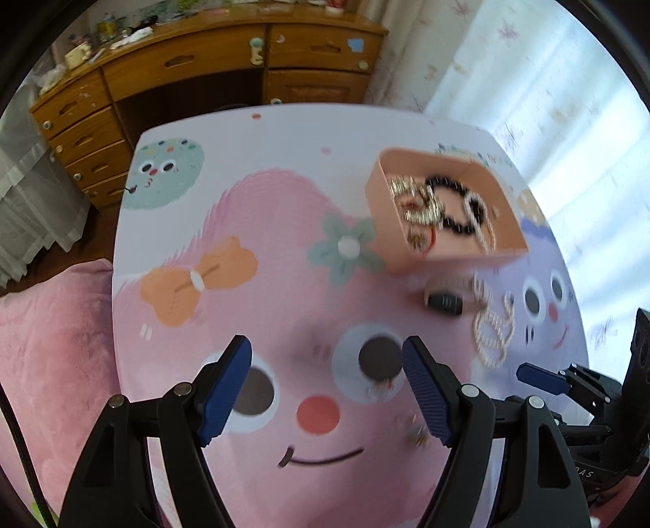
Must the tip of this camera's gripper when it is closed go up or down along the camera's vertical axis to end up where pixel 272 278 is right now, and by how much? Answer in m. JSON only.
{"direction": "up", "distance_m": 0.032}

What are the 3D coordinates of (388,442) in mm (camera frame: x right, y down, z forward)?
(55, 142, 174)

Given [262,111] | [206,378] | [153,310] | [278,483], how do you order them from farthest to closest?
1. [262,111]
2. [153,310]
3. [278,483]
4. [206,378]

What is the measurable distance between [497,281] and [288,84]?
2.498 ft

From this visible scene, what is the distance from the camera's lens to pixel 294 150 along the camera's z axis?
264mm

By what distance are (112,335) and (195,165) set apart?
20.0 cm

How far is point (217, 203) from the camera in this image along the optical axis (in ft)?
0.736

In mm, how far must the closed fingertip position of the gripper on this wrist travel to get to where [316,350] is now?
68

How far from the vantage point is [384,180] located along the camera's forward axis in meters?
0.211

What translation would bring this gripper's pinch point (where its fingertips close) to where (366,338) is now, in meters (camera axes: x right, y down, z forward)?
(0.036, 0.018, 0.073)

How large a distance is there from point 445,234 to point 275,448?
0.880ft

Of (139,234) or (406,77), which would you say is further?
(406,77)

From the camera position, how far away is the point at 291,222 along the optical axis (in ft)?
0.754

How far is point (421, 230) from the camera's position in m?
0.247

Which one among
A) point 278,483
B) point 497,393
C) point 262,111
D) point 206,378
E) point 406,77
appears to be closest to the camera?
point 206,378

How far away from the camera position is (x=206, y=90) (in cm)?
55.1

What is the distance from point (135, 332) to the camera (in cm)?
16.9

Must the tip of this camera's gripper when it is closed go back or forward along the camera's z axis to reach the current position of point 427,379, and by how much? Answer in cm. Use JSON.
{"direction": "back", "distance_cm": 4.7}

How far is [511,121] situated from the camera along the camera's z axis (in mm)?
339

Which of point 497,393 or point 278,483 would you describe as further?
point 497,393

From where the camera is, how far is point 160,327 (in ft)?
0.577

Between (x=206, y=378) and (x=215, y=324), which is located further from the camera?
(x=215, y=324)

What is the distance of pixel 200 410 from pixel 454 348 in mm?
226

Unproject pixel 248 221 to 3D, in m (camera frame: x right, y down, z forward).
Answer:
(-0.071, -0.050, 0.223)

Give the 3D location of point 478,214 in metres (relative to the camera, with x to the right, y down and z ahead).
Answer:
(0.195, -0.077, 0.265)

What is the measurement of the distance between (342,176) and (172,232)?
18.8 cm

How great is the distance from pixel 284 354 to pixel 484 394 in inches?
5.96
